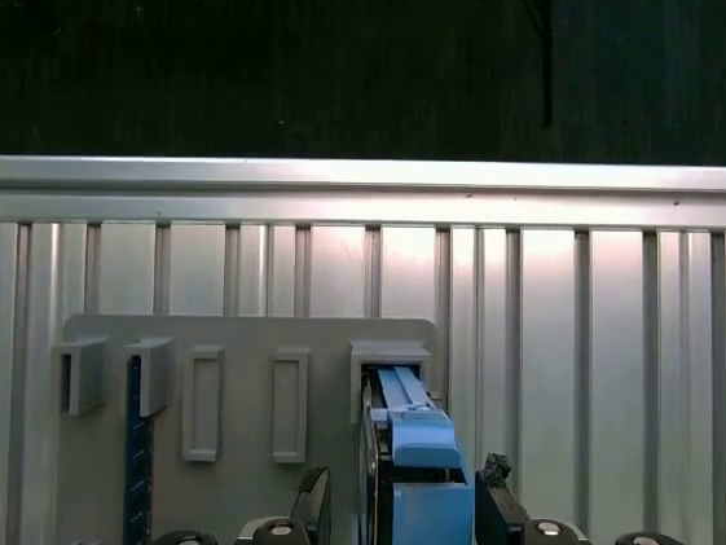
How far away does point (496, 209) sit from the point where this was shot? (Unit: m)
Around 0.291 m

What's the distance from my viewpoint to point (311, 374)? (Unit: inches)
Around 10.9 in

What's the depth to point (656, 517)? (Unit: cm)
Around 28.4 cm

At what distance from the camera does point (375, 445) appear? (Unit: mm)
Around 144 mm

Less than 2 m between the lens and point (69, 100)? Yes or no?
Yes

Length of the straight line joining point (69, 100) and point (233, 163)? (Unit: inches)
Around 42.0 in

